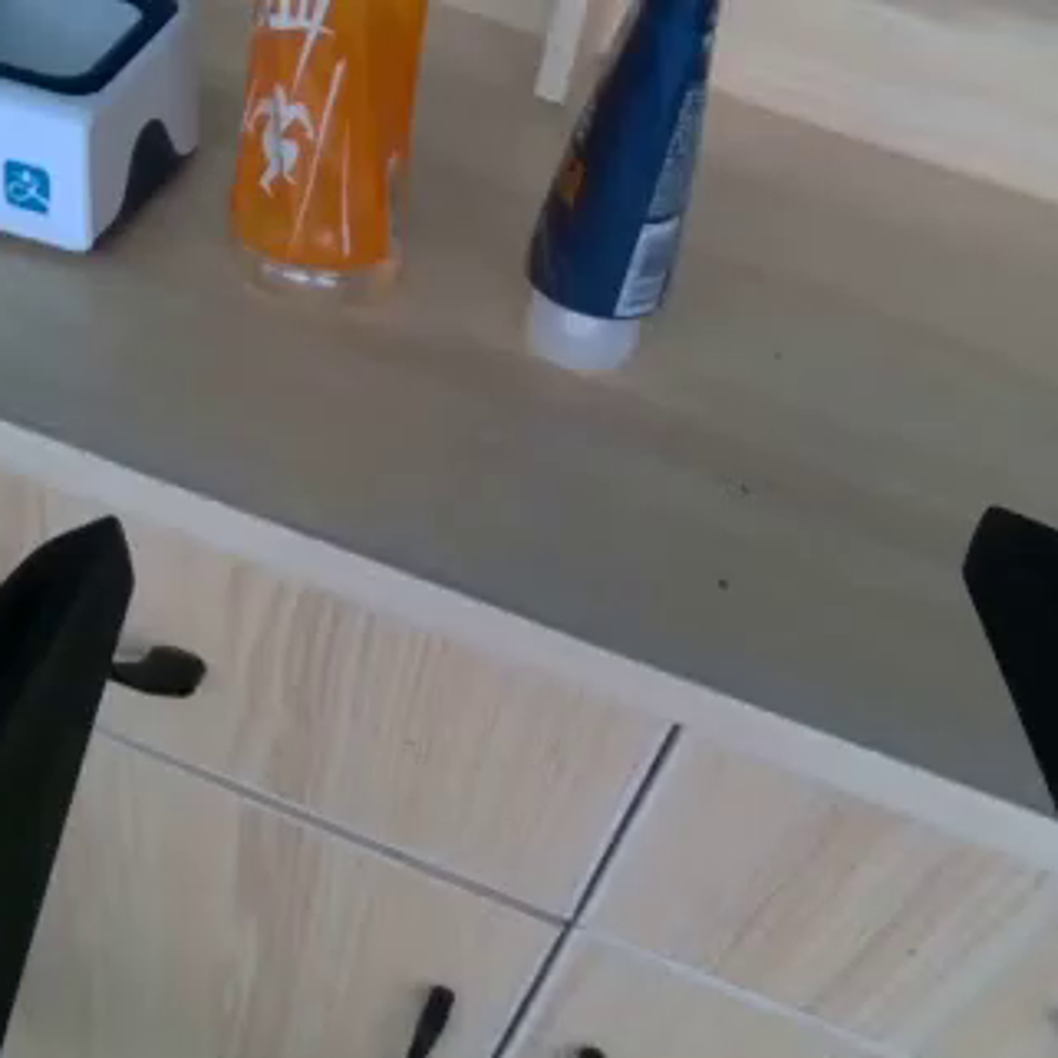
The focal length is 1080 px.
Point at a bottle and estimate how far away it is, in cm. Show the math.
Location: (337, 143)
Endpoints: (243, 132), (406, 151)
Apparent size = sqrt((406 - 243)^2 + (151 - 132)^2) = 164 px
Real size ≈ 6.0 cm
Depth = focal length * real size / apparent size = 1080 * 6.0 / 164 = 39.5 cm
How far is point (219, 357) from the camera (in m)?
0.396
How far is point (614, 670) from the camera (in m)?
0.337
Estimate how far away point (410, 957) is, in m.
0.516
